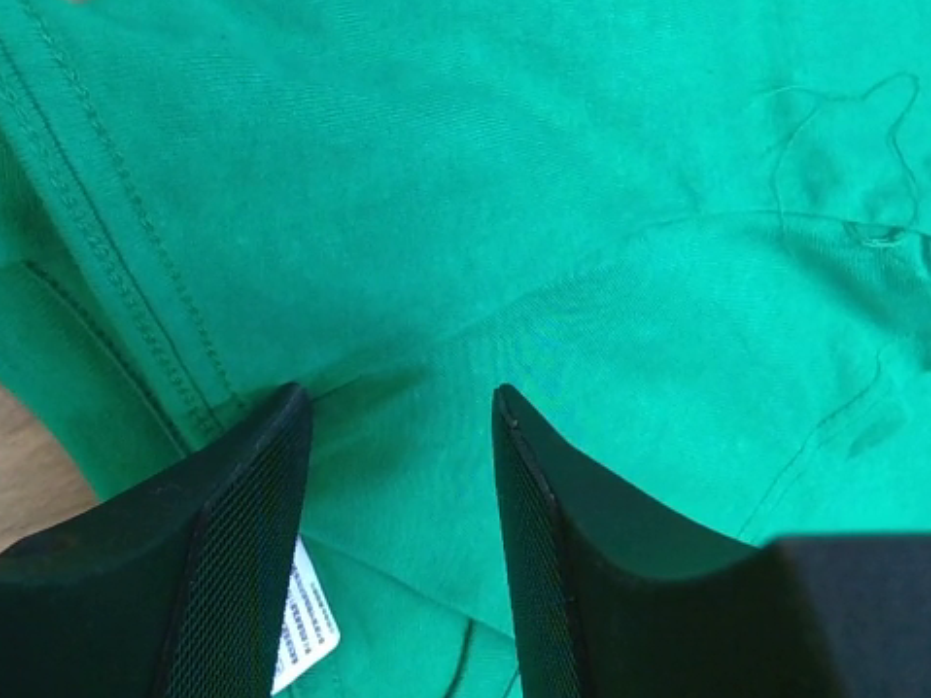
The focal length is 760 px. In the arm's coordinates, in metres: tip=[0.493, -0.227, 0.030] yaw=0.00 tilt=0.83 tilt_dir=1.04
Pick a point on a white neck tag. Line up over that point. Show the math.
White neck tag: pixel (300, 642)
Where the gripper would land: (377, 376)
Gap right in the picture ≈ -0.020 m
Gap up in the picture ≈ -0.052 m
Picture right, in the arm's axes = (cos(yaw), sin(yaw)) = (cos(0.00), sin(0.00)) = (1.000, 0.000)
Picture up, in the arm's axes = (-sin(yaw), cos(yaw)) = (0.000, 1.000)
Move = gap right × picture right + gap up × picture up = -0.020 × (1.000, 0.000) + (-0.052) × (0.000, 1.000) = (-0.020, -0.052) m
Goal = tip + move = (0.493, -0.227) + (-0.020, -0.052) = (0.473, -0.279) m
Distance to move = √((-0.020)² + (-0.052)²) = 0.056 m
Already lined up (within 0.02 m)? 0.056 ≥ 0.02, so no
